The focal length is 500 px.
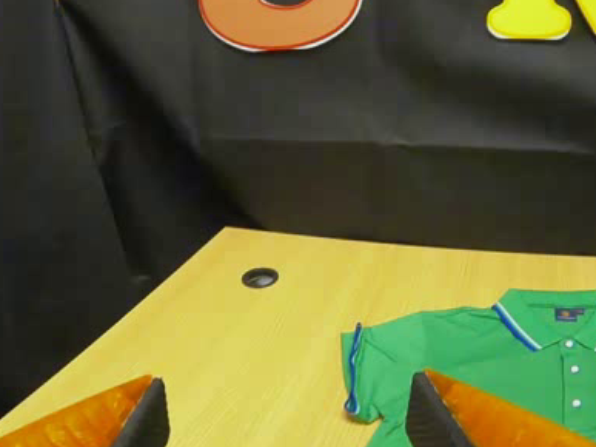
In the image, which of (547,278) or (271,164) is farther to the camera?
(271,164)

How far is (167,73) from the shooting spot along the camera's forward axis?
77.0 cm

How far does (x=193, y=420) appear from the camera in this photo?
0.475 m

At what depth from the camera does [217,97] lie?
774 mm

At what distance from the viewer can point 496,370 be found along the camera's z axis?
497 mm

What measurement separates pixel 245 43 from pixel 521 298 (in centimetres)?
58.7

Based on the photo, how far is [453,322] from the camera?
59.1 centimetres

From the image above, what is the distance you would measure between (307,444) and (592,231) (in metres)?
0.545

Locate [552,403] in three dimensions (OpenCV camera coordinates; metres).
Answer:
(0.261, 0.216, 0.431)

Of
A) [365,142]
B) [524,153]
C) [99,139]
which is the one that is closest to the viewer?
[524,153]

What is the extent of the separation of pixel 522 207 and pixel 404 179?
0.626 feet

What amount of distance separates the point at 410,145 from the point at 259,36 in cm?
30.0

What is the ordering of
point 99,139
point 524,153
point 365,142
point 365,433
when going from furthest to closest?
point 99,139 → point 365,142 → point 524,153 → point 365,433

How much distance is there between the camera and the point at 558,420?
0.409 meters

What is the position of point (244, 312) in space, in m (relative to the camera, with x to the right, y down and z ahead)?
(-0.073, 0.138, 0.662)

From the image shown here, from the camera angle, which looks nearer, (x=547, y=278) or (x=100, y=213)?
(x=547, y=278)

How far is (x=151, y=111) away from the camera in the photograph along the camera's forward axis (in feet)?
2.683

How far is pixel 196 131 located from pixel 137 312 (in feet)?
1.170

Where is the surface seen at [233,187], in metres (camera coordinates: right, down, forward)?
(-0.113, -0.071, 0.853)

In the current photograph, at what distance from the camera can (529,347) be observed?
51.9 cm

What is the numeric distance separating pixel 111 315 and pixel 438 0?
87.2 centimetres

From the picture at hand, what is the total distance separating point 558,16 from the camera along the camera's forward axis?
1.790 ft

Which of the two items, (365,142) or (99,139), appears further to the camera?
(99,139)
